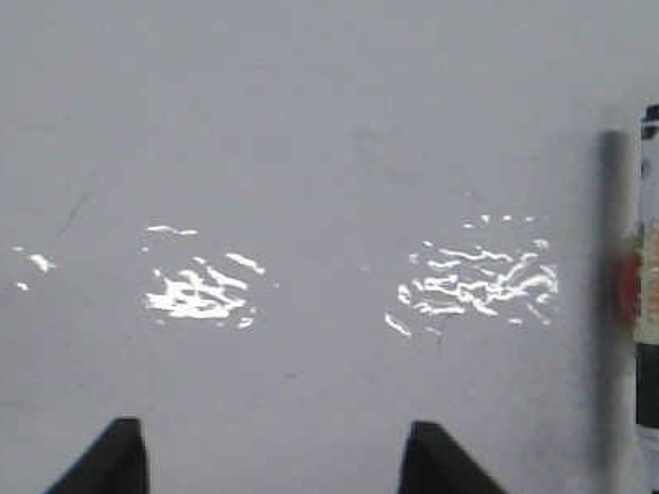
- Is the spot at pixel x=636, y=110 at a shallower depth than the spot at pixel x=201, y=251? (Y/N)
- N.
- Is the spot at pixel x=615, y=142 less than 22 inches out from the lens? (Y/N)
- Y.
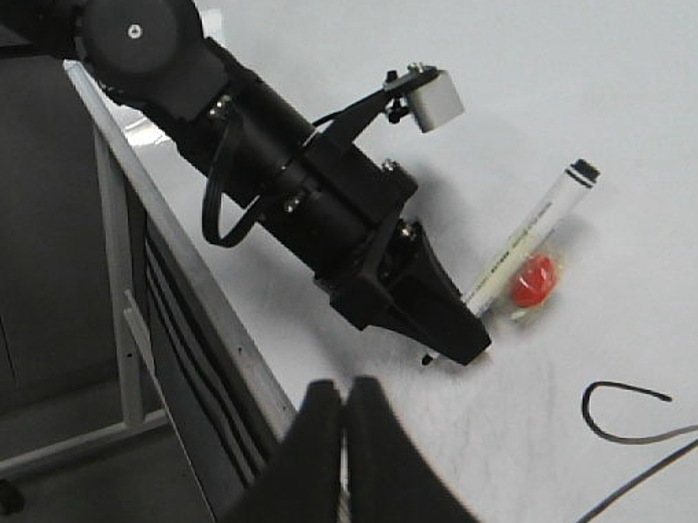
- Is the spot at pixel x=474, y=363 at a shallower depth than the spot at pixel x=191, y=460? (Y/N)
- Y.
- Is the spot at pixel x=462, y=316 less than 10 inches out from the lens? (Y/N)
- N.
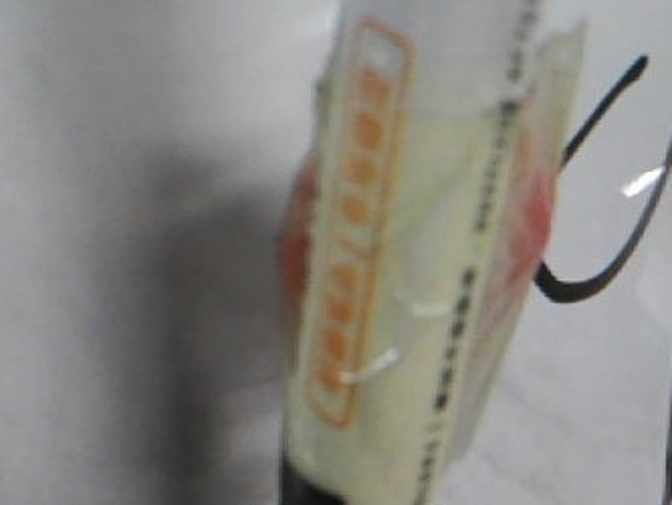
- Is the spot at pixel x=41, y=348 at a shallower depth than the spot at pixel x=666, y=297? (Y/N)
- Y.
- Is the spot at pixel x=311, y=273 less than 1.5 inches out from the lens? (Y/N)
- N.
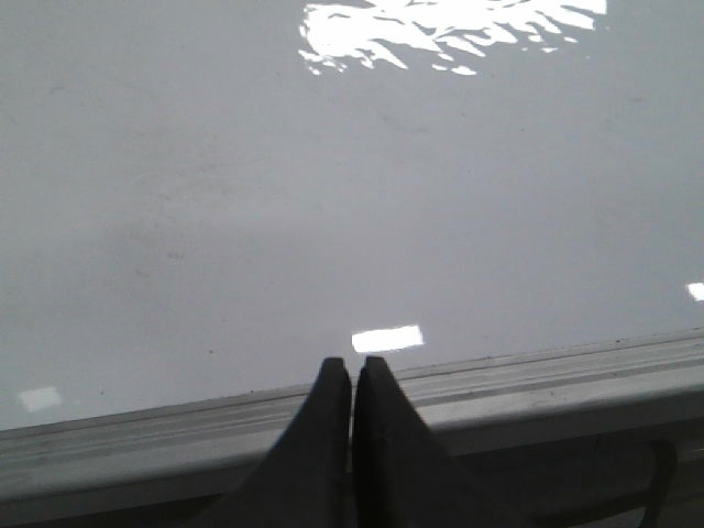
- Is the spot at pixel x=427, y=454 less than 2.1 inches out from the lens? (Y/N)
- N.
